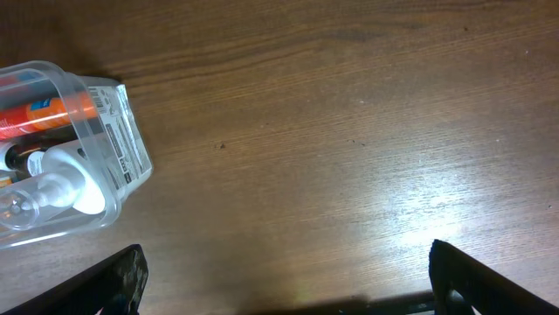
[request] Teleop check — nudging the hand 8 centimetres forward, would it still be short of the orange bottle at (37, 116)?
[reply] yep
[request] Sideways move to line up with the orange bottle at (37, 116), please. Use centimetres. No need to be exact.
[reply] Looks like 22 centimetres to the left.
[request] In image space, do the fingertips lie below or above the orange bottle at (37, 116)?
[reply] The fingertips appear below the orange bottle at (37, 116) in the camera image.
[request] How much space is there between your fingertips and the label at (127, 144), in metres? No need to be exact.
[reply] Around 0.23 metres to the label at (127, 144).
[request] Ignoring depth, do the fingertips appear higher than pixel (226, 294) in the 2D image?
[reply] Yep.
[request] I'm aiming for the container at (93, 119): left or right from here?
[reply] I'd say left.
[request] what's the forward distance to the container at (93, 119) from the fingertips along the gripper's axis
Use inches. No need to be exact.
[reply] Around 6 inches forward.
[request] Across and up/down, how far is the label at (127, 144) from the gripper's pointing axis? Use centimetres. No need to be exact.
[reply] Shift 15 centimetres to the left and 3 centimetres down.
